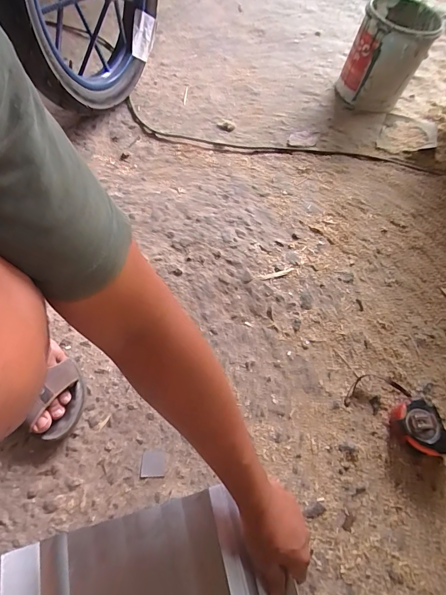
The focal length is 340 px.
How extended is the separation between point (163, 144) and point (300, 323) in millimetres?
544

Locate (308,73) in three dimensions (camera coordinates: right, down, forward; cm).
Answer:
(23.9, -62.8, 92.8)

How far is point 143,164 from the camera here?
772 mm

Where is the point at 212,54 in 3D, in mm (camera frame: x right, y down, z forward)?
(-32, -729, 990)

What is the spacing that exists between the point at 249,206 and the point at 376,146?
37.0 centimetres

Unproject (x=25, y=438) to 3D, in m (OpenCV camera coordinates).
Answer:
(-0.281, 0.199, 0.490)

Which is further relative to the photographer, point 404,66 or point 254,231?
point 404,66

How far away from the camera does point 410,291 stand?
639mm

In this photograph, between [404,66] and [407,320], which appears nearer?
[407,320]

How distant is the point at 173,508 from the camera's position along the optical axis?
431 mm

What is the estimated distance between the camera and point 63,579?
0.42 meters

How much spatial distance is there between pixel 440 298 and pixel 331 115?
53.8cm

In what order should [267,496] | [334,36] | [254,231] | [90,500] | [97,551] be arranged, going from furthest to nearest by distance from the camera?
[334,36] > [254,231] > [90,500] > [97,551] > [267,496]

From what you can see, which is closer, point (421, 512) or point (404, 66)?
point (421, 512)

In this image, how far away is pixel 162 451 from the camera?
1.626ft

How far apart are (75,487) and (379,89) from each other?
3.356 ft

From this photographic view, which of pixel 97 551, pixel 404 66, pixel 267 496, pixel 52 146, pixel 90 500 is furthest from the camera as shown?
pixel 404 66

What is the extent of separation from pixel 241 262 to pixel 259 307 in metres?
0.10

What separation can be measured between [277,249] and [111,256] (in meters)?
0.49

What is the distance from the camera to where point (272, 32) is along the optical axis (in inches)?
39.99

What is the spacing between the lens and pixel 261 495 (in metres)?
0.36

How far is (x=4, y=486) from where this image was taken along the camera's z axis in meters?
0.47

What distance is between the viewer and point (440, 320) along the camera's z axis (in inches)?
24.18
